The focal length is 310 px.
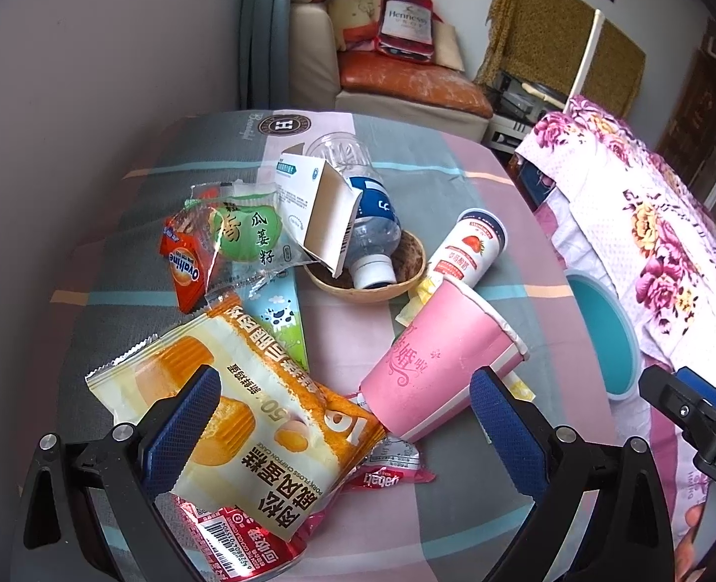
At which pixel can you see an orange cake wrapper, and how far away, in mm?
(252,410), 131 mm

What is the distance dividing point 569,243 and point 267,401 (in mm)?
769

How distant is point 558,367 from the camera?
24.9 centimetres

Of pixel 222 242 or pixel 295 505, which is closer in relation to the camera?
pixel 295 505

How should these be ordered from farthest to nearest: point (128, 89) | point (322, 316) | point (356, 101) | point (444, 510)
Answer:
point (356, 101), point (128, 89), point (322, 316), point (444, 510)

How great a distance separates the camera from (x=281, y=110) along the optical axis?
17.53 inches

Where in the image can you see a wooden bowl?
(402, 280)

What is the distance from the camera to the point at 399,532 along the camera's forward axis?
0.516ft

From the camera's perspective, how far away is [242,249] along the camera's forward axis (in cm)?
18.3

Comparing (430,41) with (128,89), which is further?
(430,41)

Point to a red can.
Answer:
[247, 554]

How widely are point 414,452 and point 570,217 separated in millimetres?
705

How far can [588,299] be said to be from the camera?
44.7cm

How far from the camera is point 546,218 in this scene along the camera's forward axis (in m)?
0.711

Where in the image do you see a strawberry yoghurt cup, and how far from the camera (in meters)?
(471, 250), 0.248 meters

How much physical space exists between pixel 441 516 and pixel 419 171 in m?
0.391

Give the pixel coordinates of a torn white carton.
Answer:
[317,201]

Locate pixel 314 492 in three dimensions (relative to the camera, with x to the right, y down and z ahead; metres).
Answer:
(-0.018, 0.089, 0.113)

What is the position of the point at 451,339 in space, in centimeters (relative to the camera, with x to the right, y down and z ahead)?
(4.8, 2.4, 15.0)

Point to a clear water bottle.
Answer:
[367, 211]

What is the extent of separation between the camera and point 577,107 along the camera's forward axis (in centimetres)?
65.8

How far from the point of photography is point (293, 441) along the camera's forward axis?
127mm

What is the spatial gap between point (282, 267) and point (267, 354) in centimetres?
6.5
